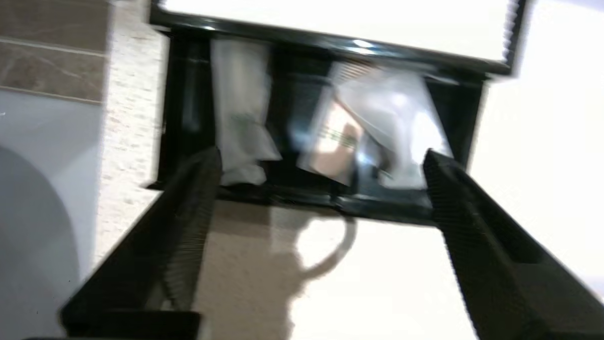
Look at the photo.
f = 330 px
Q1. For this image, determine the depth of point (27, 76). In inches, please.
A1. ~18.9 in

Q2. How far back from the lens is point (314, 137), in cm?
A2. ~24.3 cm

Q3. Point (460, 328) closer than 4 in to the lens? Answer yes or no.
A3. No

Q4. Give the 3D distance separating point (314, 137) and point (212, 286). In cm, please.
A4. ~15.2 cm

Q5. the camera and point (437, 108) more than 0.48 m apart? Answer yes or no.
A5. No

